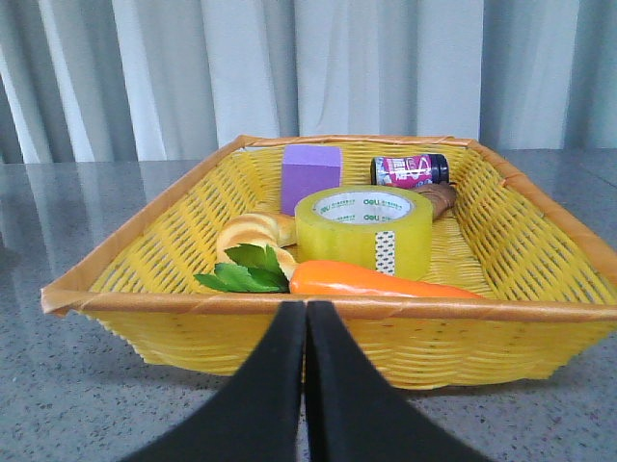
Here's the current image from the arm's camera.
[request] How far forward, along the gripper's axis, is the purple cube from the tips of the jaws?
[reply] 35.7 centimetres
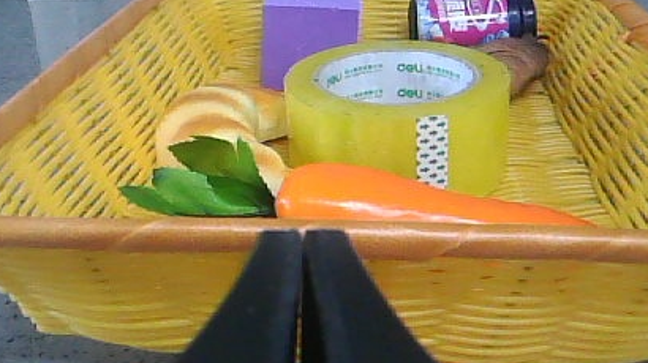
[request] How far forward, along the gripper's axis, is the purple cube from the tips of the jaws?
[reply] 35.7 centimetres
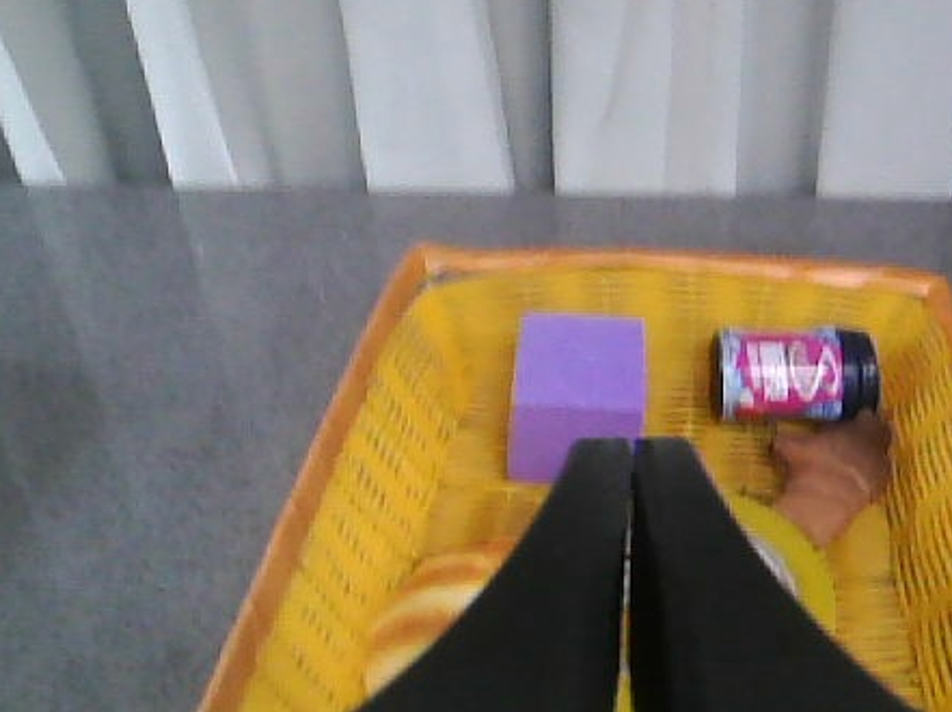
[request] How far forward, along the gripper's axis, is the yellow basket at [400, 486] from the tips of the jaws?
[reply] 31.1 centimetres
